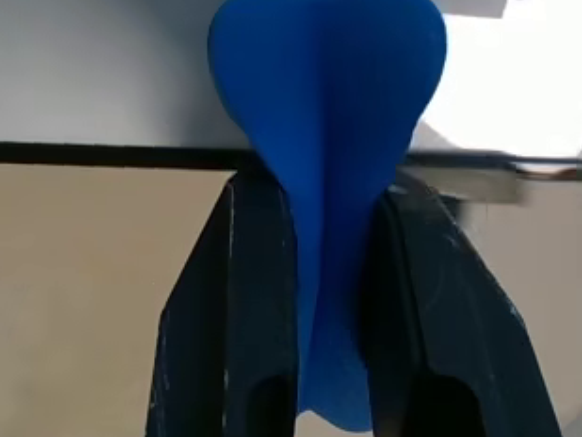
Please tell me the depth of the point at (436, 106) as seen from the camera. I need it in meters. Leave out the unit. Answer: 0.128
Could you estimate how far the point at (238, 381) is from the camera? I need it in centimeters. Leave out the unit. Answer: 7.8
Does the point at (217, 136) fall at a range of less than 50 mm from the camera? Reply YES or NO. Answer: NO
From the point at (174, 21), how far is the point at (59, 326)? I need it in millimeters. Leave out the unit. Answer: 89
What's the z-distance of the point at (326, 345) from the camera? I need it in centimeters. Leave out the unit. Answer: 11.7
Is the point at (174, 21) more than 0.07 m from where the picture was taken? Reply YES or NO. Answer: YES
